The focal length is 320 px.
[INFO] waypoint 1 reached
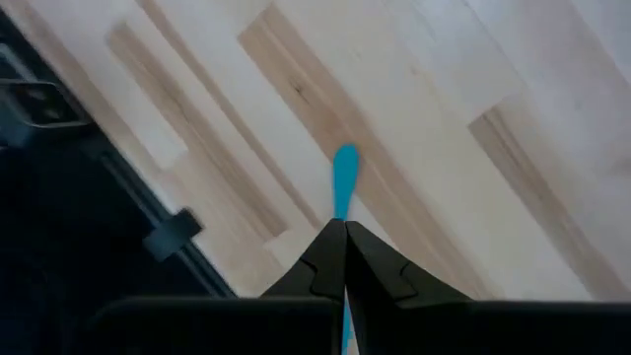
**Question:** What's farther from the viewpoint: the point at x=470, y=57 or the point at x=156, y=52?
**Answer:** point at x=156, y=52

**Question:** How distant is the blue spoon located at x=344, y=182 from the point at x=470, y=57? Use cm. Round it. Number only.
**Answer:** 12

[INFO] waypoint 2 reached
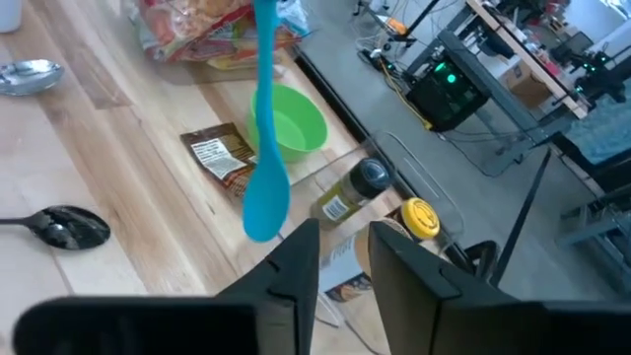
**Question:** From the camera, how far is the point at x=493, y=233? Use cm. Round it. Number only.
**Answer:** 246

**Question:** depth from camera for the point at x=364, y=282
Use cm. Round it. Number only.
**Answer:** 31

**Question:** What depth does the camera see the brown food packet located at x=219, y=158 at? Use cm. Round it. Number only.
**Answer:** 39

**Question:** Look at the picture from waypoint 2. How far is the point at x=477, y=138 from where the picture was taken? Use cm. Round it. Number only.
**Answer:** 327

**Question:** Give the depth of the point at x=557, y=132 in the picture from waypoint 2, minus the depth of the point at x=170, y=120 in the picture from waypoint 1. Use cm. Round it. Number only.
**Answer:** 240

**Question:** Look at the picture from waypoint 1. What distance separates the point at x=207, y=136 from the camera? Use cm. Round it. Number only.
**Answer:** 26

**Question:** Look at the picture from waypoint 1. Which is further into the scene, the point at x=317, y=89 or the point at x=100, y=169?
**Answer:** point at x=100, y=169

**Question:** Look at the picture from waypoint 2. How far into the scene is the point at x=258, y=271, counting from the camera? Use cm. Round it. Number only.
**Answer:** 7

